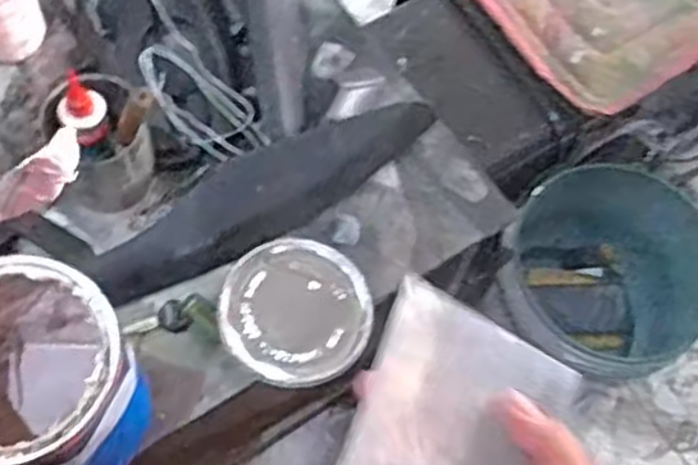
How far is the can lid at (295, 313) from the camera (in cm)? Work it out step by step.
Edge pixels: (216, 315), (375, 315)
True size ≈ 15.8 cm
Size in the image = 375 - 216 = 159 px
Focal length ≈ 900 px
Distance = focal length × true size / size in the image = 900 × 15.8 / 159 = 89.4 cm
